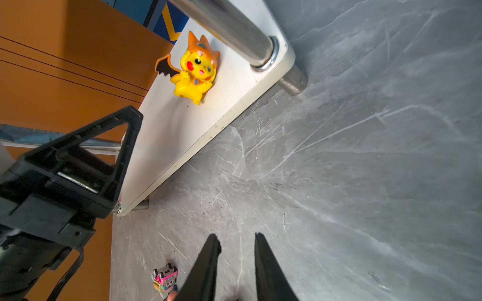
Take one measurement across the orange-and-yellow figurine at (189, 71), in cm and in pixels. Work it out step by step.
True span ≈ 5.5 cm
Opposite edges: (175, 84), (213, 51)
Span in pixels = sqrt((213 - 175)^2 + (84 - 51)^2) = 50 px
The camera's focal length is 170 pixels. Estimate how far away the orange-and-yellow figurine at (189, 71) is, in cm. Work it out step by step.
Depth = focal length * true span / span in pixels = 170 * 5.5 / 50 = 18.7 cm
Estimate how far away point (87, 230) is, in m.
0.13
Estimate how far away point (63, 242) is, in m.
0.12
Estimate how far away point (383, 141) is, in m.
0.14
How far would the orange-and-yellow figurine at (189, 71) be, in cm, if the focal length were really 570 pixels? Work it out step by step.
Depth = focal length * true span / span in pixels = 570 * 5.5 / 50 = 62.7 cm
